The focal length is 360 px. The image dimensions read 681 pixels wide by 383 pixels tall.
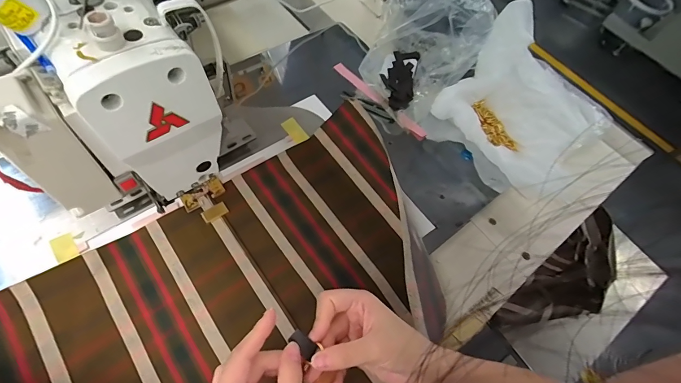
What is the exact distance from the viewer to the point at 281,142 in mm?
545

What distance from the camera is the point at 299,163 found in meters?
0.549

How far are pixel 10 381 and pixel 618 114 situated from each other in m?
2.898

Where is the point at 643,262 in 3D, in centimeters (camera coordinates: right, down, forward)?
(81.7, 19.1, 96.0)

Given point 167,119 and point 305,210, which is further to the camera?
point 305,210

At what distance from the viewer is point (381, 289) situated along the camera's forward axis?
461 millimetres

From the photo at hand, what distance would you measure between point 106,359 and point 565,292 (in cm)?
88.0

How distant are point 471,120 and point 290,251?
14.48 inches

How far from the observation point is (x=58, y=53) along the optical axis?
0.261m

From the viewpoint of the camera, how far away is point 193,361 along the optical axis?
392mm

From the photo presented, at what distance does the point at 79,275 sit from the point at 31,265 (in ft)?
0.200

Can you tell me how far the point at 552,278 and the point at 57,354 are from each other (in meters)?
0.901

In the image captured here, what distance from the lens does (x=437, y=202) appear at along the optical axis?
0.536 metres

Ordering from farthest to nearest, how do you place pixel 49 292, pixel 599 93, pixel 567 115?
pixel 599 93
pixel 567 115
pixel 49 292

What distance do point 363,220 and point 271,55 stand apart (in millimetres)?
939

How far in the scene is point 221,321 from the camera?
0.413 m

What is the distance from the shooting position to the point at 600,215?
0.946 meters

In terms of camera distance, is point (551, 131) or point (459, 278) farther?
point (551, 131)

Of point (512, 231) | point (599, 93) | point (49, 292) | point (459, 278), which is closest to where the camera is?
point (49, 292)

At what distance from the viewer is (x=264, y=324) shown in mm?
277

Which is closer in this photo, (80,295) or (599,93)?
(80,295)

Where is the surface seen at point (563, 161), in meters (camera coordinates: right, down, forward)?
(0.367, -0.050, 0.585)

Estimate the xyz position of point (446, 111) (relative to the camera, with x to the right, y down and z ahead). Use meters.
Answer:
(0.180, -0.136, 0.605)
